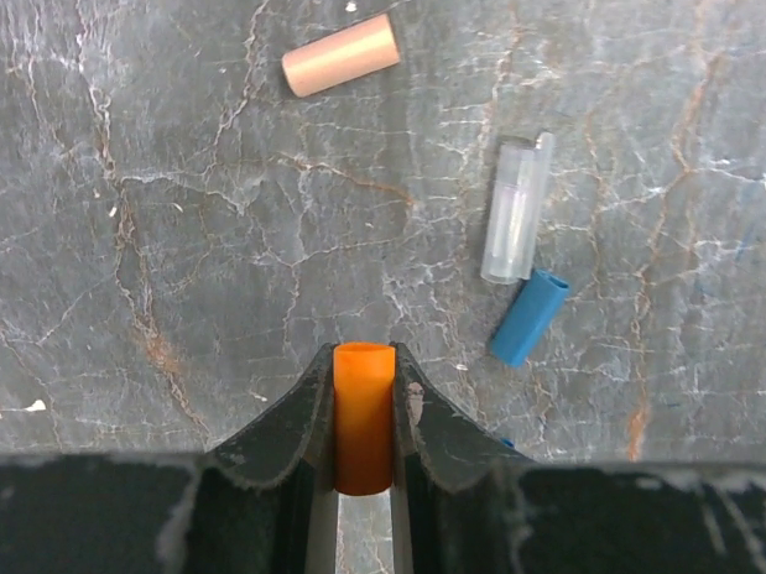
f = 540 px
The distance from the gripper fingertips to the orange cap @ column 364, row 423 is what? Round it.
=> 4 centimeters
